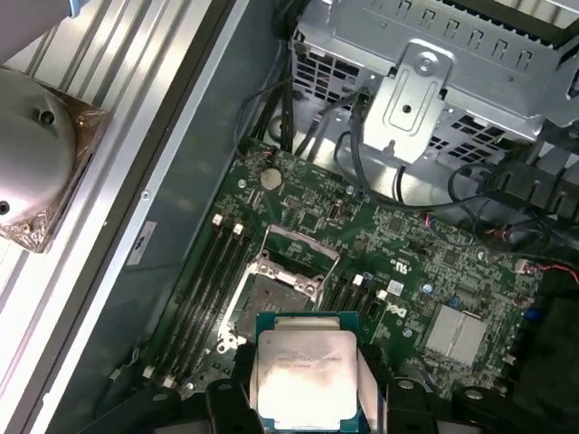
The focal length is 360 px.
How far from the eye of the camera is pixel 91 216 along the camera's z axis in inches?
14.24

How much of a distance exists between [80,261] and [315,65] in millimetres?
293

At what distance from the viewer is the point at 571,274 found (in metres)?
0.30

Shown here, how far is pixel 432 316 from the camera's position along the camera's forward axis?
1.063 ft

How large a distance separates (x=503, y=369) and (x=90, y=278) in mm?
344

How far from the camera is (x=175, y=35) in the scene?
37.1 centimetres

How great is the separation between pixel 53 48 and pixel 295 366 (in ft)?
1.36

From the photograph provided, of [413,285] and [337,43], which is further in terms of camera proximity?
[413,285]

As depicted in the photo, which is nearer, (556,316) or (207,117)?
(207,117)

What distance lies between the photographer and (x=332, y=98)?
33.5 centimetres

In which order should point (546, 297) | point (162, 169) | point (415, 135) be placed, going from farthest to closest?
1. point (546, 297)
2. point (415, 135)
3. point (162, 169)

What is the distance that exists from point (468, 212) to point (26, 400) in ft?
1.14

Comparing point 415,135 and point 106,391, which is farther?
point 106,391

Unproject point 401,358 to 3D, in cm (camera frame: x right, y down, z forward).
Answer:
(10.3, 12.5, 32.4)

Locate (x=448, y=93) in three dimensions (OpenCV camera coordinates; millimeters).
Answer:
(117, -93, 260)

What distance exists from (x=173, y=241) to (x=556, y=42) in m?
0.32

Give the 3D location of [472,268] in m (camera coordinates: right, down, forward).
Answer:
(0.171, 0.043, 0.329)

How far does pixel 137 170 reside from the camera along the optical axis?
188mm

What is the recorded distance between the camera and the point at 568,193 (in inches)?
10.16

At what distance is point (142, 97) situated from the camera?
1.209 ft

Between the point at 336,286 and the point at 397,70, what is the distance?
18.4 cm

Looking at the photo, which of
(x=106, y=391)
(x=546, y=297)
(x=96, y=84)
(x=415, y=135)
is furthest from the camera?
(x=96, y=84)

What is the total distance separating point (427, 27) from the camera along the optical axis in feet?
0.86
